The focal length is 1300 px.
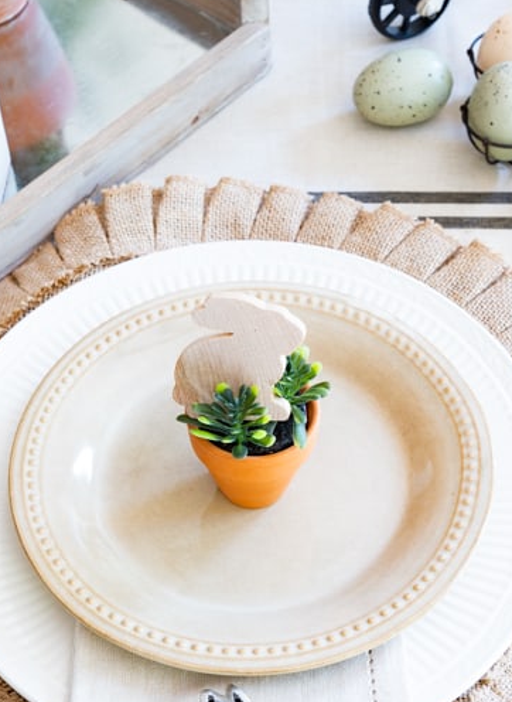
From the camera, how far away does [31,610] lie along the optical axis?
78 cm

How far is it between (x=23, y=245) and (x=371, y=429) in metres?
0.35

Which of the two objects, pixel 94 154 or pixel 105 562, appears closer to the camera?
pixel 105 562

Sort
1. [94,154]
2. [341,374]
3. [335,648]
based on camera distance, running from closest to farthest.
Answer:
[335,648] → [341,374] → [94,154]

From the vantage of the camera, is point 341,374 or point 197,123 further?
point 197,123

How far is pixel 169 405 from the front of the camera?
2.83ft

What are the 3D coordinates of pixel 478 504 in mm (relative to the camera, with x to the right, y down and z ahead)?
(133, 91, 776)

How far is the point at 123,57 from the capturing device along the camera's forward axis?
1182 millimetres

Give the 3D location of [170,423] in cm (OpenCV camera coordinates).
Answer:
(-6, 5, 85)

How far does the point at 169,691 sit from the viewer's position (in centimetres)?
75

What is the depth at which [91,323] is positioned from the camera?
93 cm

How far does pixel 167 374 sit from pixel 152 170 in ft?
1.02

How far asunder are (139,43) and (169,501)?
1.75 ft

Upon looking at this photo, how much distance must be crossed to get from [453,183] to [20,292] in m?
0.38

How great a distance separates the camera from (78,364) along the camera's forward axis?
2.81ft

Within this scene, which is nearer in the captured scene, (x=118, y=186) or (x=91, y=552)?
(x=91, y=552)

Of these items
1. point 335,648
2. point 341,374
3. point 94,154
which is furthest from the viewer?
point 94,154

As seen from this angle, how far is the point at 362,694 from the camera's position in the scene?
74cm

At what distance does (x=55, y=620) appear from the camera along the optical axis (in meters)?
0.78

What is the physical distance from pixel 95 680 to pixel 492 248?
19.9 inches

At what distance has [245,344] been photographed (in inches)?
28.5

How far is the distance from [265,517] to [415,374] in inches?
5.4

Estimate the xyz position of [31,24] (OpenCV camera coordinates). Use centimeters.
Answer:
(-21, -31, 121)
